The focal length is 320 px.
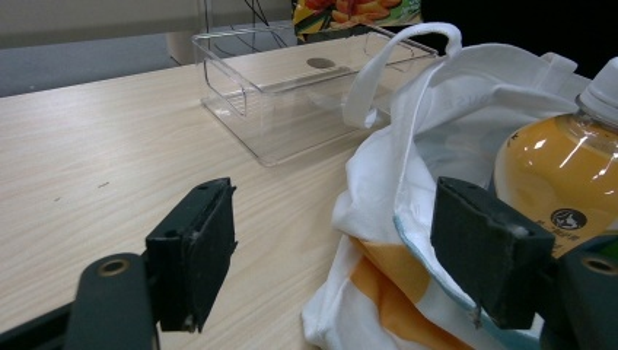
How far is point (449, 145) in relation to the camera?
320 mm

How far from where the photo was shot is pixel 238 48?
0.381 meters

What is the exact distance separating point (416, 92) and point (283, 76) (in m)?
0.312

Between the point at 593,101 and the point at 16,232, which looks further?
the point at 16,232

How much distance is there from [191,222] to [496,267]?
6.9 cm

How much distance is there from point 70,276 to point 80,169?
0.366 feet

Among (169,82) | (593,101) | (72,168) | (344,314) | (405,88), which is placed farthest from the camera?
(169,82)

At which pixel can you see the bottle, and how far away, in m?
(557, 178), 0.130 m

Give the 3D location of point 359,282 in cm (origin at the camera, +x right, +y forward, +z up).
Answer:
(3.1, 19.2, -6.5)

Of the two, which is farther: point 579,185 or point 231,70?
point 231,70

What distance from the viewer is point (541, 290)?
6.7 cm

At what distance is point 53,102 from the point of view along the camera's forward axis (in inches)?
13.82

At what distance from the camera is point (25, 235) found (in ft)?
0.729

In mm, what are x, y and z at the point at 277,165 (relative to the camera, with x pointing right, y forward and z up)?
(-31, 313, 10)

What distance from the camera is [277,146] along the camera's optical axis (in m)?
0.310

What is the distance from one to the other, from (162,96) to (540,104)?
402 mm

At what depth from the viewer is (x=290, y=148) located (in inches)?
12.66

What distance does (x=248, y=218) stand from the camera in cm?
25.8
